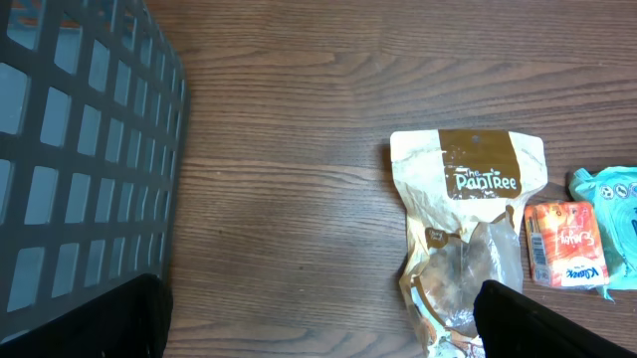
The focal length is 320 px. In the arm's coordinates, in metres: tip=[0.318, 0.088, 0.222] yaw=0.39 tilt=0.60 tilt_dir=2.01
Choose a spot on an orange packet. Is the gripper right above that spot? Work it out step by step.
Orange packet: pixel (562, 230)
Spot straight below the gripper: (325, 246)
Gap right in the picture ≈ 0.215 m
Gap up in the picture ≈ 0.019 m
Picture right, in the arm's axes = (cos(yaw), sin(yaw)) = (cos(0.39), sin(0.39)) = (0.925, 0.380)
Picture up, in the arm's axes = (-sin(yaw), cos(yaw)) = (-0.380, 0.925)
Move = gap right × picture right + gap up × picture up = 0.215 × (0.925, 0.380) + 0.019 × (-0.380, 0.925) = (0.192, 0.099) m
Target = tip + move = (0.318, 0.088) + (0.192, 0.099) = (0.510, 0.187) m
Distance to move = √(0.192² + 0.099²) = 0.216 m
Lined up (within 0.02 m)? 0.216 ≥ 0.02, so no
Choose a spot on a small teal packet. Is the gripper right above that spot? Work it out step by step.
Small teal packet: pixel (607, 189)
Spot straight below the gripper: (325, 246)
Gap right in the picture ≈ 0.263 m
Gap up in the picture ≈ 0.056 m
Picture right, in the arm's axes = (cos(yaw), sin(yaw)) = (cos(0.39), sin(0.39)) = (0.925, 0.380)
Picture up, in the arm's axes = (-sin(yaw), cos(yaw)) = (-0.380, 0.925)
Move = gap right × picture right + gap up × picture up = 0.263 × (0.925, 0.380) + 0.056 × (-0.380, 0.925) = (0.222, 0.152) m
Target = tip + move = (0.318, 0.088) + (0.222, 0.152) = (0.540, 0.240) m
Distance to move = √(0.222² + 0.152²) = 0.269 m
Lined up (within 0.02 m)? 0.269 ≥ 0.02, so no
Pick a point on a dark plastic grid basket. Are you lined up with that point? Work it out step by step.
Dark plastic grid basket: pixel (96, 94)
Spot straight below the gripper: (325, 246)
Gap right in the picture ≈ -0.125 m
Gap up in the picture ≈ 0.089 m
Picture right, in the arm's axes = (cos(yaw), sin(yaw)) = (cos(0.39), sin(0.39)) = (0.925, 0.380)
Picture up, in the arm's axes = (-sin(yaw), cos(yaw)) = (-0.380, 0.925)
Move = gap right × picture right + gap up × picture up = -0.125 × (0.925, 0.380) + 0.089 × (-0.380, 0.925) = (-0.149, 0.035) m
Target = tip + move = (0.318, 0.088) + (-0.149, 0.035) = (0.169, 0.123) m
Distance to move = √((-0.149)² + 0.035²) = 0.153 m
Lined up (within 0.02 m)? 0.153 ≥ 0.02, so no
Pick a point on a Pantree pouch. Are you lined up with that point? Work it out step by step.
Pantree pouch: pixel (470, 173)
Spot straight below the gripper: (325, 246)
Gap right in the picture ≈ 0.125 m
Gap up in the picture ≈ 0.067 m
Picture right, in the arm's axes = (cos(yaw), sin(yaw)) = (cos(0.39), sin(0.39)) = (0.925, 0.380)
Picture up, in the arm's axes = (-sin(yaw), cos(yaw)) = (-0.380, 0.925)
Move = gap right × picture right + gap up × picture up = 0.125 × (0.925, 0.380) + 0.067 × (-0.380, 0.925) = (0.090, 0.109) m
Target = tip + move = (0.318, 0.088) + (0.090, 0.109) = (0.408, 0.197) m
Distance to move = √(0.090² + 0.109²) = 0.141 m
Lined up (within 0.02 m)? 0.141 ≥ 0.02, so no
